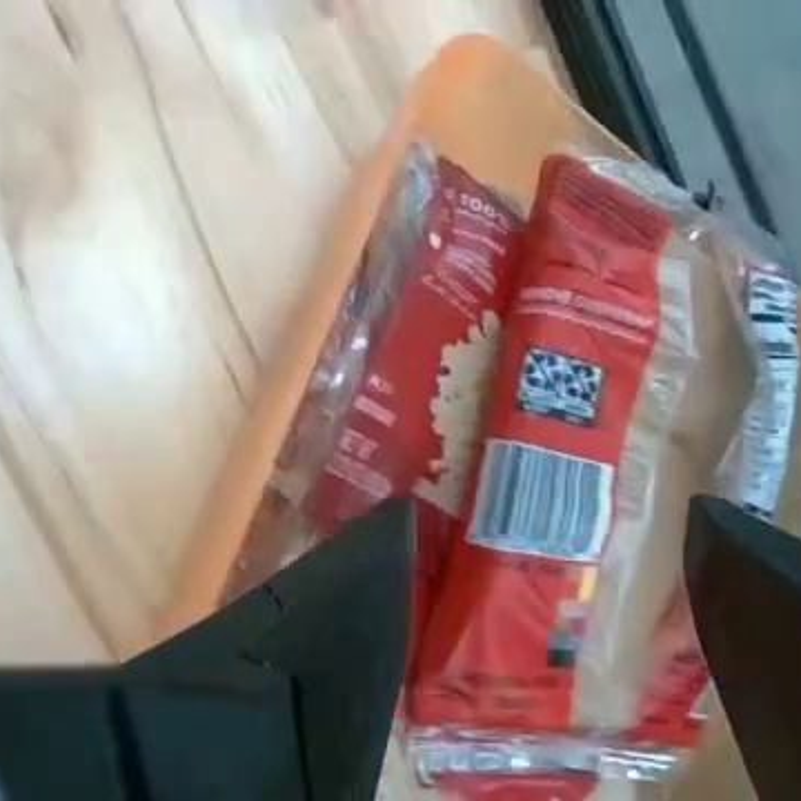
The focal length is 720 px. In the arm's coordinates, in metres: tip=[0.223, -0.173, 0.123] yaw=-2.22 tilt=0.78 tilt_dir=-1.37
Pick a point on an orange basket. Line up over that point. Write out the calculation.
Orange basket: at (475, 72)
Where the gripper would land: (281, 535)
Offset right in the image: about 0.024 m
Offset up in the image: about 0.125 m
Image right, in the arm's axes = (cos(yaw), sin(yaw)) = (cos(-2.22), sin(-2.22)) = (-0.605, -0.797)
Image up, in the arm's axes = (-sin(yaw), cos(yaw)) = (0.797, -0.605)
Move = offset right * image right + offset up * image up = 0.024 * (-0.605, -0.797) + 0.125 * (0.797, -0.605) = (0.085, -0.095) m
New position = tip + move = (0.223, -0.173) + (0.085, -0.095) = (0.308, -0.268) m
Length of the move = sqrt(0.085^2 + (-0.095)^2) = 0.127 m
Already lined up (within 0.02 m)? 0.127 >= 0.02, so no
